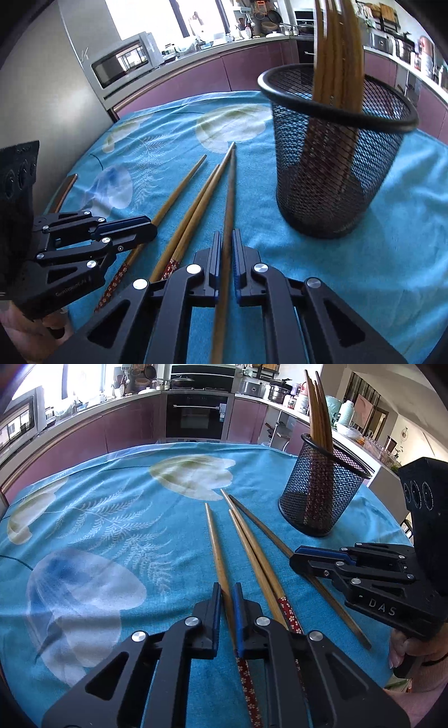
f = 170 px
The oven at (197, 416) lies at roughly 172.2 cm from the camera.
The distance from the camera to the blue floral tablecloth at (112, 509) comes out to 16.3 cm.
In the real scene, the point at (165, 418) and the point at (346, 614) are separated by 242.4 cm, point to point.
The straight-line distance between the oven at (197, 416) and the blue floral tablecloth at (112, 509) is 223.9 cm.
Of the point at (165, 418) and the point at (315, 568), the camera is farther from the point at (165, 418).
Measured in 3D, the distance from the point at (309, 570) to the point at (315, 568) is 1.1 cm.
